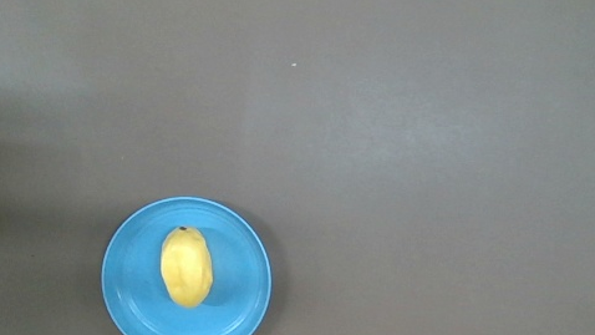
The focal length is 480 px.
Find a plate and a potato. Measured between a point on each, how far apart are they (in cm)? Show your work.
Plate: at (123, 282), depth ≈ 57.1 cm
Potato: at (186, 267), depth ≈ 52.1 cm
Difference in the image plane ≈ 9.2 cm
Depth difference = 57.1 - 52.1 = 5.0 cm
Distance = √(difference in the image plane² + depth difference²) = √(9.2² + 5.0²) = 10.5 cm
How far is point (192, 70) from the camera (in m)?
0.565
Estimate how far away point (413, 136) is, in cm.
57.8
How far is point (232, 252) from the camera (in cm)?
57.7
